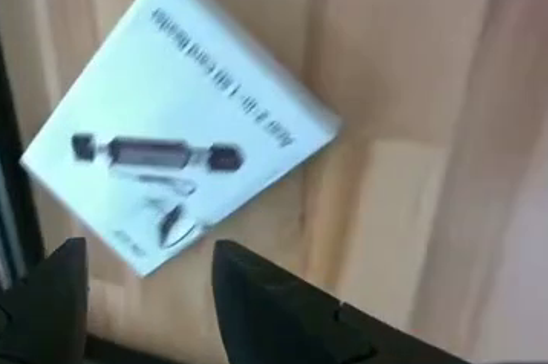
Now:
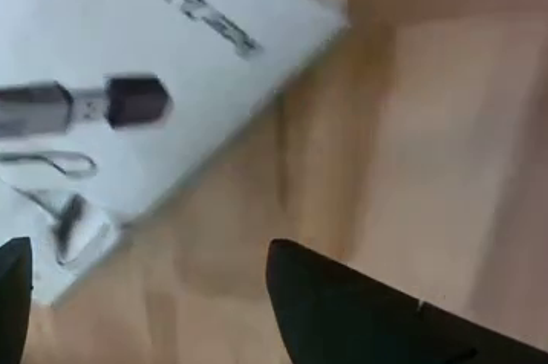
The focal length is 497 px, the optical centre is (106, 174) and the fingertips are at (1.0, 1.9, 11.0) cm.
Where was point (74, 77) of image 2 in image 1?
[195, 140]
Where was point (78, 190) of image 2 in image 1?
[182, 202]
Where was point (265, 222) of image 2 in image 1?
[290, 237]
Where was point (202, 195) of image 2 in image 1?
[254, 215]
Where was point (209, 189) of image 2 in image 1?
[258, 213]
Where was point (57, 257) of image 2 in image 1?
[159, 242]
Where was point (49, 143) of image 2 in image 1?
[172, 173]
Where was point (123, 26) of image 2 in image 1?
[223, 121]
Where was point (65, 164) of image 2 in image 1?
[179, 185]
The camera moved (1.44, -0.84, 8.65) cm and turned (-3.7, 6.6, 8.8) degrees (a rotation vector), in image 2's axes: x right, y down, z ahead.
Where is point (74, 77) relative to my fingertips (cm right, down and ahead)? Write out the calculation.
Same point in image 1: (195, 140)
Lens distortion: small
Corrected for the turn = (195, 140) rotated by (3.7, -6.6, -8.8) degrees = (129, 100)
Disparity in x = 129 - 74 = 55 px
Pixels from centre = 129 - 106 = 23 px
Depth = (focal length × move right - pixels from centre × move ahead) / disparity = (497 × 1.44 - 23 × 8.65) / 55 = (715.68 - 198.95) / 55 = 516.73 / 55 = 9.4 cm
Right of the camera = (x - centre x) × depth / focal length = (74 - 106) × 9.4 / 497 = -0.6 cm
Down from the camera = (y - centre y) × depth / focal length = (77 - 174) × 9.4 / 497 = -1.8 cm
Offset = (right, down, depth) - fingertips = (-0.6, -1.8, 9.4) - (1.0, 1.9, 11.0) = (-1.6, -3.7, -1.6) cm
Would the fingertips close on that exact spot? no
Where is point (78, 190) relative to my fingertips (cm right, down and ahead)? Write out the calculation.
Same point in image 1: (182, 202)
Lens distortion: small
Corrected for the turn = (182, 202) rotated by (3.7, -6.6, -8.8) degrees = (125, 162)
Disparity in x = 125 - 78 = 47 px
Pixels from centre = 125 - 106 = 19 px
Depth = (focal length × move right - pixels from centre × move ahead) / disparity = (497 × 1.44 - 19 × 8.65) / 47 = (715.68 - 164.35) / 47 = 551.33 / 47 = 11.7 cm
Right of the camera = (x - centre x) × depth / focal length = (78 - 106) × 11.7 / 497 = -0.7 cm
Down from the camera = (y - centre y) × depth / focal length = (190 - 174) × 11.7 / 497 = 0.4 cm
Offset = (right, down, depth) - fingertips = (-0.7, 0.4, 11.7) - (1.0, 1.9, 11.0) = (-1.7, -1.5, 0.7) cm
Would the fingertips close on that exact spot? maybe
